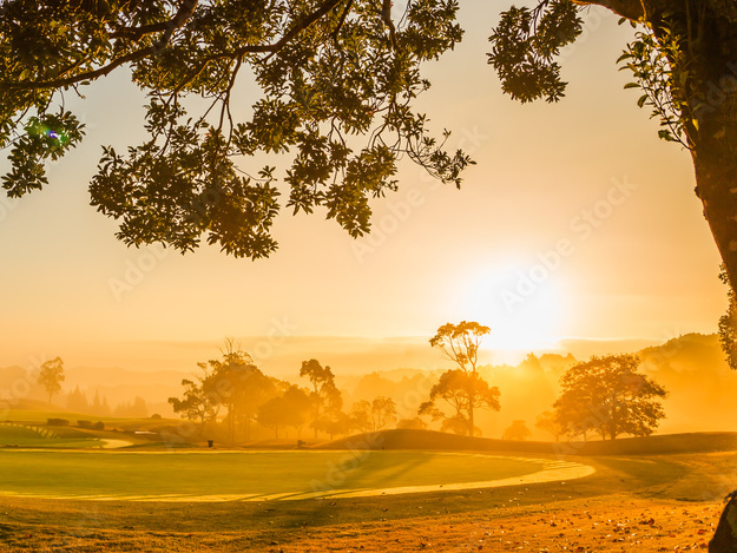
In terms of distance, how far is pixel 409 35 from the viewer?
13053 mm

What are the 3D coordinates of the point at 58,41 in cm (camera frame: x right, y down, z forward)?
(-458, -346, 803)

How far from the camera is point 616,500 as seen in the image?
69.2 ft

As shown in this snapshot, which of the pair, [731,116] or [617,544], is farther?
[617,544]

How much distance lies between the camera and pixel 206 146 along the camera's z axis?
438 inches

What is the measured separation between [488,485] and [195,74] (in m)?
19.5

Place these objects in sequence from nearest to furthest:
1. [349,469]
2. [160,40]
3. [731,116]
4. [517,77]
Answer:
1. [731,116]
2. [160,40]
3. [517,77]
4. [349,469]

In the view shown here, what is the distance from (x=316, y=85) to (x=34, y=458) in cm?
2549

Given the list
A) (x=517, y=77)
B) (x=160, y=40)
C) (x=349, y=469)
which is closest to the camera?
(x=160, y=40)

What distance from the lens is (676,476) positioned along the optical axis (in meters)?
29.3

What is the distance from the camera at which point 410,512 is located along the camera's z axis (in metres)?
18.0

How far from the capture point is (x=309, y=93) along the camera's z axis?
12.3 metres

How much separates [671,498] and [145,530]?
17.2m

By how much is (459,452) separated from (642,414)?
43985 millimetres

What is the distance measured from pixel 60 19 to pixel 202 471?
22.3m

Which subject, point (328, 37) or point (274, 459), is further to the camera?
point (274, 459)

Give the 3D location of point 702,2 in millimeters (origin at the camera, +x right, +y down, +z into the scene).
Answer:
(2926, -2455, 5606)

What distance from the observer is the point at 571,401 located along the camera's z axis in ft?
267

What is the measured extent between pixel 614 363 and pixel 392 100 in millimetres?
75316

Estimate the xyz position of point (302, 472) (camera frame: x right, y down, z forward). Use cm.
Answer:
(-316, 881, 2764)

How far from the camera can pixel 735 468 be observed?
3195 cm

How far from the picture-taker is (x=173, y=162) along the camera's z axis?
35.5 ft

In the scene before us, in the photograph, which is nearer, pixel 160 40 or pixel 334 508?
pixel 160 40
